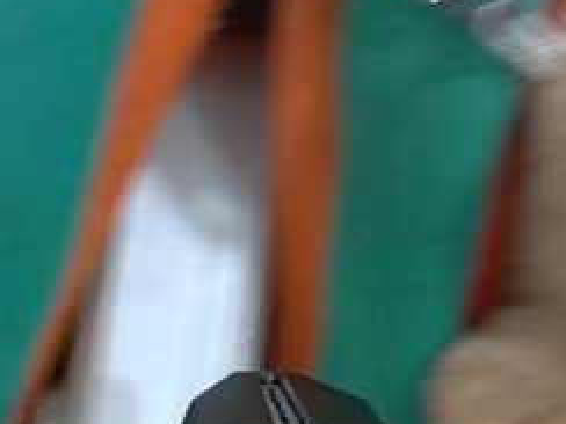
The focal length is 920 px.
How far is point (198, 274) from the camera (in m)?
0.118
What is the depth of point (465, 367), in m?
0.118
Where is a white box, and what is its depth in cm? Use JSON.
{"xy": [179, 309], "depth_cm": 11.7}
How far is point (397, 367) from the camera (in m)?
0.120
